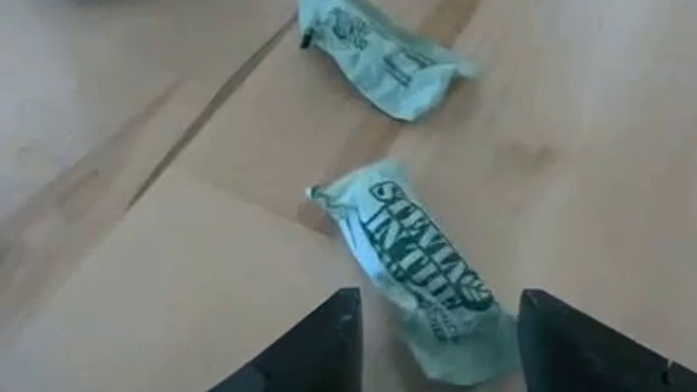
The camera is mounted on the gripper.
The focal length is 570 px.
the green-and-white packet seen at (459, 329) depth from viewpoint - 4 inches
